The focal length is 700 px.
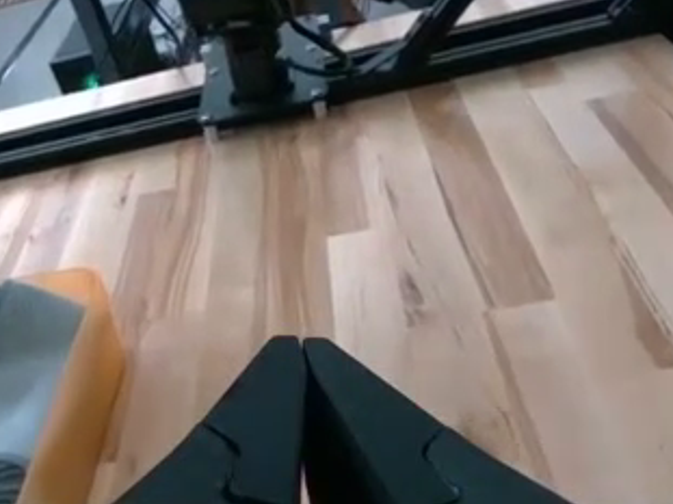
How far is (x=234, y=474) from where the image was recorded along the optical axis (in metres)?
0.062

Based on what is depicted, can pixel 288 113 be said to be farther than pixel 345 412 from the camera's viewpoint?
Yes

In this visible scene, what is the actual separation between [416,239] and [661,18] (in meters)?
0.330

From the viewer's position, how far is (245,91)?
672 mm

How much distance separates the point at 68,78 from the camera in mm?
1998

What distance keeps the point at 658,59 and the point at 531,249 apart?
26.9cm

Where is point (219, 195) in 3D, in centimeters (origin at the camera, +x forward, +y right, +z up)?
(59.4, -10.2, 4.8)

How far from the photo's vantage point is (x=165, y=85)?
2.559 ft

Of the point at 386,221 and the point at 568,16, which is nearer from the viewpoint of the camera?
the point at 386,221

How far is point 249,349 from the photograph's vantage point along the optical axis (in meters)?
0.444

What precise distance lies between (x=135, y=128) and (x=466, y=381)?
448 mm

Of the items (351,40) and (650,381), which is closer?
(650,381)

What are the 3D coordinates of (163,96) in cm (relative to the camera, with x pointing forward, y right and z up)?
(73.4, -18.7, 16.7)

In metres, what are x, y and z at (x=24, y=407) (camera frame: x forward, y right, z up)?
(0.351, -0.164, -0.082)

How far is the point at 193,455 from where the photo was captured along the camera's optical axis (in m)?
0.065

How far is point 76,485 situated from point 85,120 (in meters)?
0.472

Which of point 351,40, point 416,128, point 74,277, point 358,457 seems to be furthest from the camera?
point 351,40

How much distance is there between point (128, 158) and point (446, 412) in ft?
1.434

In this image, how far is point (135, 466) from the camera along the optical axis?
1.273 ft

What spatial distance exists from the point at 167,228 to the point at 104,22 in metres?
1.327

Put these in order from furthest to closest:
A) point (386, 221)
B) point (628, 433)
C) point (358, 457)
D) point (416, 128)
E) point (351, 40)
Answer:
1. point (351, 40)
2. point (416, 128)
3. point (386, 221)
4. point (628, 433)
5. point (358, 457)

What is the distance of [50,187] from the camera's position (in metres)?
0.668

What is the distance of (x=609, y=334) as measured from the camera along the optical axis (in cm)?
40.6
